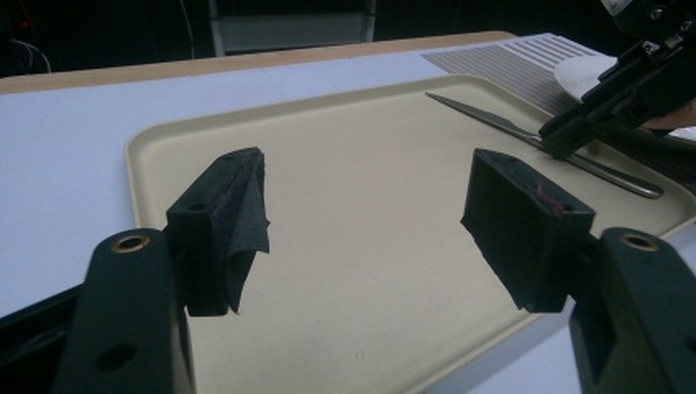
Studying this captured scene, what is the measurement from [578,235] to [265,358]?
0.485ft

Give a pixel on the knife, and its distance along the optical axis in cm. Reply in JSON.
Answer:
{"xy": [532, 137], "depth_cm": 33.6}

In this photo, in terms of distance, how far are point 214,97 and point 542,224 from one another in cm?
35.5

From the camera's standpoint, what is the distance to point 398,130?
1.106 feet

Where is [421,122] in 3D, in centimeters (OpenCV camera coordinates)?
(7.2, -7.4, 35.3)

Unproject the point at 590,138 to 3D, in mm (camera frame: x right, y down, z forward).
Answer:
(200, -49, 293)

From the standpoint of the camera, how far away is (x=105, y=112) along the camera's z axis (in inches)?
12.74

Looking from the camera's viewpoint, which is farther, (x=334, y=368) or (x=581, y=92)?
(x=581, y=92)

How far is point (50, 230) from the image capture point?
219 millimetres

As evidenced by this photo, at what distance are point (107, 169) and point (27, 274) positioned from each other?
97 millimetres

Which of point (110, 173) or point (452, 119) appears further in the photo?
point (452, 119)

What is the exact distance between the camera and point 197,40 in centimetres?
148.9

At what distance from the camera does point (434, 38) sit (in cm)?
59.4

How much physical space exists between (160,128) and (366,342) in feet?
0.774

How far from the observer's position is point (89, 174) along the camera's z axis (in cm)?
26.1

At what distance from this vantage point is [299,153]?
29.6cm

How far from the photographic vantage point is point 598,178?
0.303 meters

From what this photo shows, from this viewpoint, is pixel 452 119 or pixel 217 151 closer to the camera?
pixel 217 151
